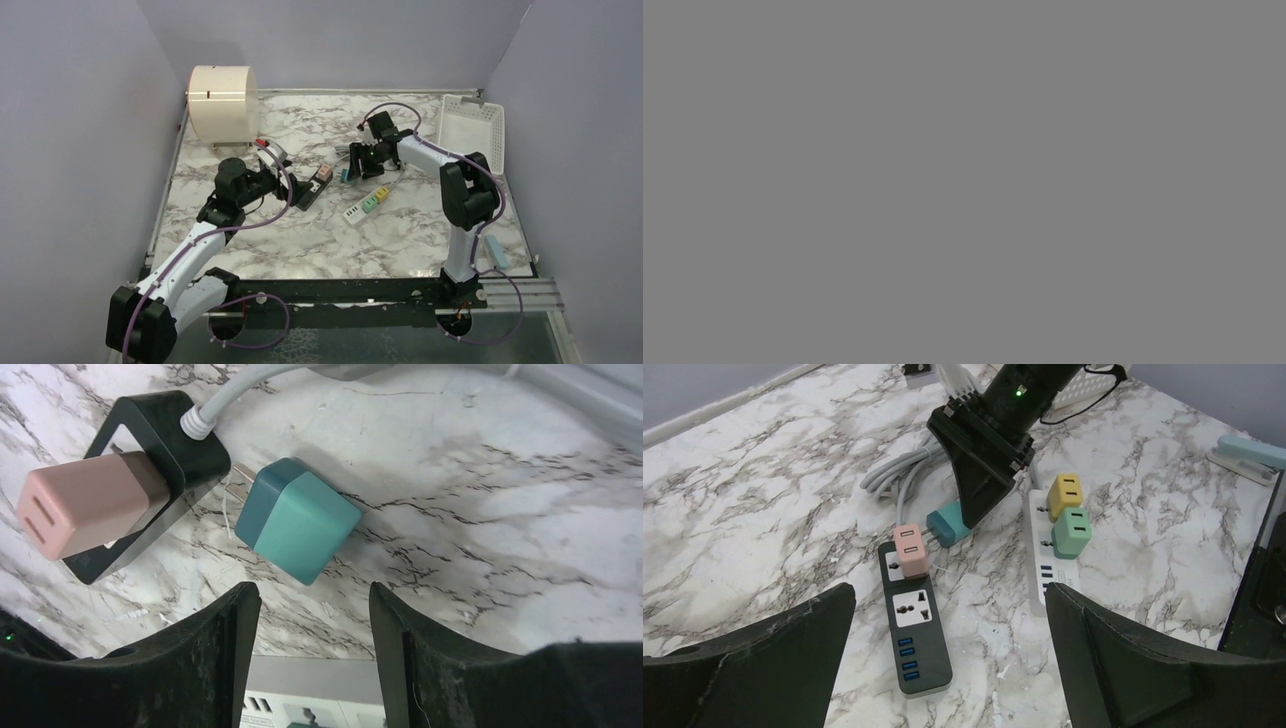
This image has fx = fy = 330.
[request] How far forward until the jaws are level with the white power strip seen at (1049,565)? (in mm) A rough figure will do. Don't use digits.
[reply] One hundred thirty-nine millimetres
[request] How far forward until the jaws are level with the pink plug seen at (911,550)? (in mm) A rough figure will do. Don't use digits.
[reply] One hundred thirteen millimetres
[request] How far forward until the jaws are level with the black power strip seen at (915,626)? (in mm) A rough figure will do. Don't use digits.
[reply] Sixty-five millimetres
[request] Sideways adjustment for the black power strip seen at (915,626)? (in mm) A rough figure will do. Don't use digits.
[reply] Left by forty-three millimetres
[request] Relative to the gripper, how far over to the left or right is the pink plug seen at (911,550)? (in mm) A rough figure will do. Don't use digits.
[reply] Left by forty-three millimetres
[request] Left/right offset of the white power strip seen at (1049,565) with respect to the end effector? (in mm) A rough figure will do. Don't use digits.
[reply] Right by ninety-nine millimetres
